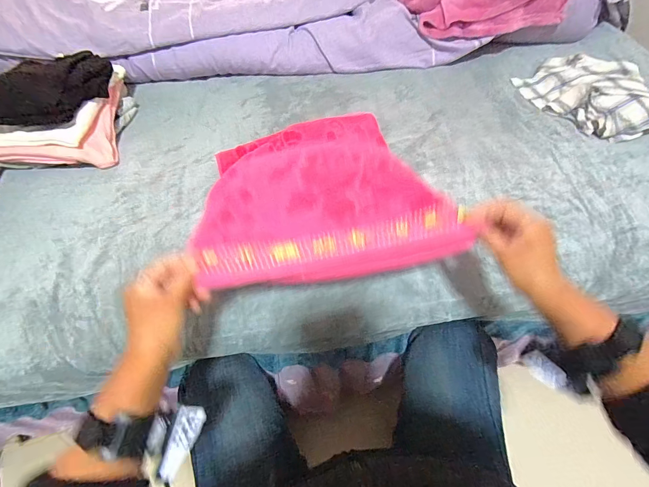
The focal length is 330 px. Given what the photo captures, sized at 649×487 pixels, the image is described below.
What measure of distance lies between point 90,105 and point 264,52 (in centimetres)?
42.4

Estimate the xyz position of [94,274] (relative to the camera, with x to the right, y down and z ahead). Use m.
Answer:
(-0.381, 0.051, 0.541)

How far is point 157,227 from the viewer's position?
1.973 ft

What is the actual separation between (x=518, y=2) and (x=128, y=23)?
96.1 centimetres

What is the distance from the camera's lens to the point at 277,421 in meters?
0.53

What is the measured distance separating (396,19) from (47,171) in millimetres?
886

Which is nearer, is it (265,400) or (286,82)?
(265,400)

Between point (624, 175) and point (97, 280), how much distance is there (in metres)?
0.96

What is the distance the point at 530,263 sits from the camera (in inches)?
13.68

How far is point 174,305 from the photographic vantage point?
0.35m

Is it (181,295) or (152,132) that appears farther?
(152,132)

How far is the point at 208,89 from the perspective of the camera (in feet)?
2.83

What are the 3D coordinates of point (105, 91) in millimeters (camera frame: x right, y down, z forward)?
(-488, -337, 727)

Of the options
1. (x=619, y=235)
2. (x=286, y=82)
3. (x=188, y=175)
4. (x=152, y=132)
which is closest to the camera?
(x=619, y=235)

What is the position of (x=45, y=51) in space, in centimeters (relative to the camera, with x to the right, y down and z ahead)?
(-67.1, -46.1, 78.7)

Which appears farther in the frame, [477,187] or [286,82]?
[286,82]

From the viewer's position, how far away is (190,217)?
0.61 meters

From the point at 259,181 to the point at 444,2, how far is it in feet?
2.28

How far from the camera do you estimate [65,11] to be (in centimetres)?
81.3

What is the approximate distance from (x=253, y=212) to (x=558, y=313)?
399 mm

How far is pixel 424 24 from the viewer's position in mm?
815

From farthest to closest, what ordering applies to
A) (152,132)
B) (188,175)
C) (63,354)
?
(152,132) → (188,175) → (63,354)

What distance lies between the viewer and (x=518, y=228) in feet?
1.15
